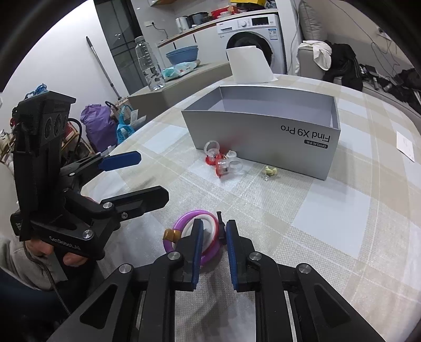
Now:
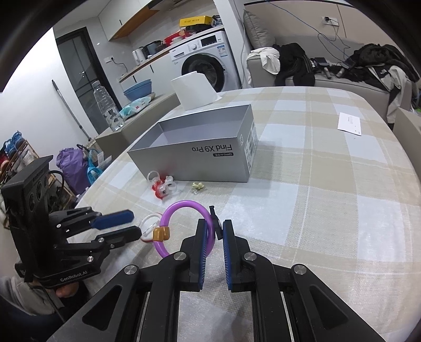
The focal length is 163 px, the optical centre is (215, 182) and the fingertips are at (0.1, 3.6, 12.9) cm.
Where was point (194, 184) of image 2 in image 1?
[267, 167]
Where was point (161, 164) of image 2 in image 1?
[224, 134]
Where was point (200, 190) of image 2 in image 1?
[272, 177]
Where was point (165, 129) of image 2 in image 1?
[225, 96]
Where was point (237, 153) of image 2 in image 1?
[332, 147]
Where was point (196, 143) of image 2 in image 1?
[288, 121]
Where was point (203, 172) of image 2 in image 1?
[279, 157]
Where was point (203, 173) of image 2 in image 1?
[278, 158]
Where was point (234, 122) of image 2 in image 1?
[318, 110]
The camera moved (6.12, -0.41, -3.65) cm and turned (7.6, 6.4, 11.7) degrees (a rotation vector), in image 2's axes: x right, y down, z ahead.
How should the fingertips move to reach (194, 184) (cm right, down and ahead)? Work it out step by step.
Match in image 1: (267, 167)
Lens distortion: small
Corrected for the turn = (267, 167) rotated by (-7.6, -6.4, -11.7) degrees = (246, 181)
Disparity in x = 246 − 194 = 52 px
Pixels from centre = 246 − 215 = 31 px
Depth = (focal length × move right − pixels from centre × move ahead) ÷ disparity = (163 × 6.12 − 31 × (-3.65)) ÷ 52 = (997.56 − (-113.15)) ÷ 52 = 1110.71 ÷ 52 = 21.4 cm
Right of the camera = (x − centre x) × depth ÷ focal length = (194 − 215) × 21.4 ÷ 163 = -2.8 cm
Down from the camera = (y − centre y) × depth ÷ focal length = (184 − 182) × 21.4 ÷ 163 = 0.3 cm
Offset = (right, down, depth) − fingertips = (-2.8, 0.3, 21.4) − (0.1, 3.6, 12.9) = (-2.9, -3.3, 8.5) cm
Is that point where the fingertips would close? no
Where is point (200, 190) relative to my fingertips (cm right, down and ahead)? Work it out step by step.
Match in image 1: (272, 177)
Lens distortion: small
Corrected for the turn = (272, 177) rotated by (-7.6, -6.4, -11.7) degrees = (252, 189)
Disparity in x = 252 − 200 = 52 px
Pixels from centre = 252 − 215 = 37 px
Depth = (focal length × move right − pixels from centre × move ahead) ÷ disparity = (163 × 6.12 − 37 × (-3.65)) ÷ 52 = (997.56 − (-135.05)) ÷ 52 = 1132.61 ÷ 52 = 21.8 cm
Right of the camera = (x − centre x) × depth ÷ focal length = (200 − 215) × 21.8 ÷ 163 = -2.0 cm
Down from the camera = (y − centre y) × depth ÷ focal length = (190 − 182) × 21.8 ÷ 163 = 1.1 cm
Offset = (right, down, depth) − fingertips = (-2.0, 1.1, 21.8) − (0.1, 3.6, 12.9) = (-2.1, -2.5, 8.9) cm
Is that point where the fingertips would close? no
